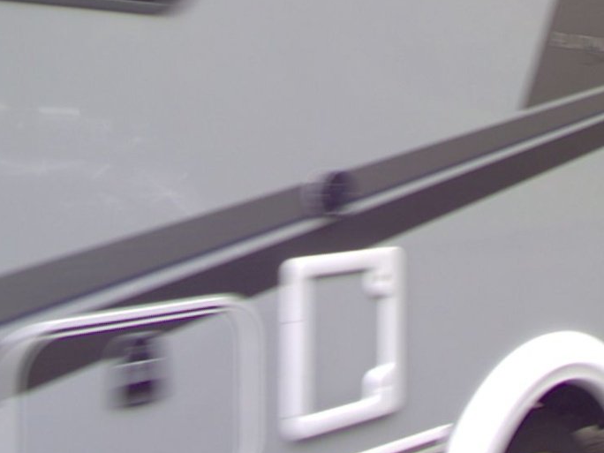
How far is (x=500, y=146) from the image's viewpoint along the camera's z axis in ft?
7.39

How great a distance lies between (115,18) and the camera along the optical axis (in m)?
1.51

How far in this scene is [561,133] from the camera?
257cm

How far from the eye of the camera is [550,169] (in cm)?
254

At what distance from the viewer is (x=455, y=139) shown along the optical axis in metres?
2.10

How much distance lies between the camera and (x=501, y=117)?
2.32m
